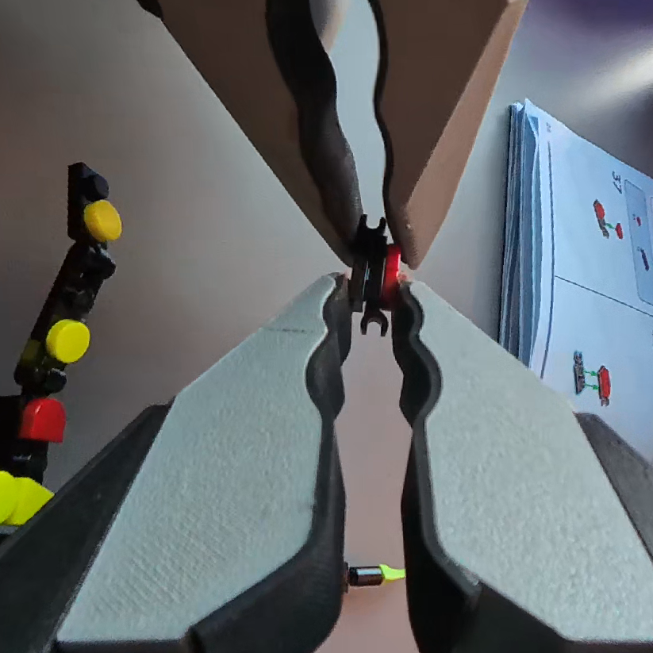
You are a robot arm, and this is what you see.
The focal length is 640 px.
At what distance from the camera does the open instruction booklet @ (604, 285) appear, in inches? Approx. 9.1 inches.
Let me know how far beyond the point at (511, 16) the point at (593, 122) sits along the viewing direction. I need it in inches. Approx. 6.5 inches.
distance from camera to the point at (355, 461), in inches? Approx. 7.3 inches.
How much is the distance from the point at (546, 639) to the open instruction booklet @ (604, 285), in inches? Approx. 7.7 inches.
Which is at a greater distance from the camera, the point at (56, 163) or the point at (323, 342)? The point at (56, 163).
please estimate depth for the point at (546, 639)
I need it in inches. Approx. 2.4 inches.
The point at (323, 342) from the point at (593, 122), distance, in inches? Approx. 8.4 inches.
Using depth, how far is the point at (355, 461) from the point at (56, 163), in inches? Approx. 4.3 inches.
